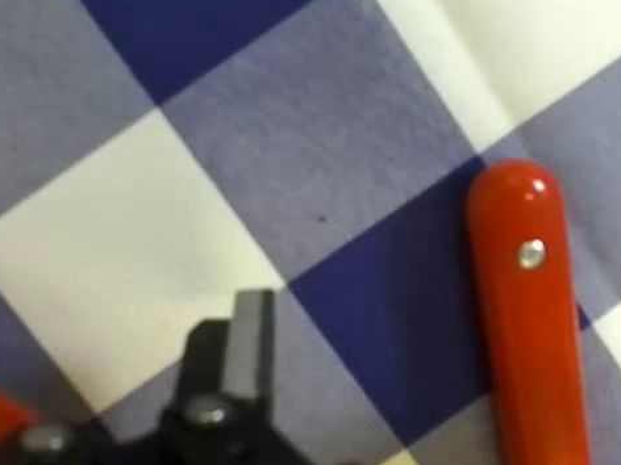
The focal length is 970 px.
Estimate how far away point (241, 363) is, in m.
0.136
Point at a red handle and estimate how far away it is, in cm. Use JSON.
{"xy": [515, 213], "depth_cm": 17.1}
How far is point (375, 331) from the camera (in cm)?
18.2
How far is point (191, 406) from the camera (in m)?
0.124
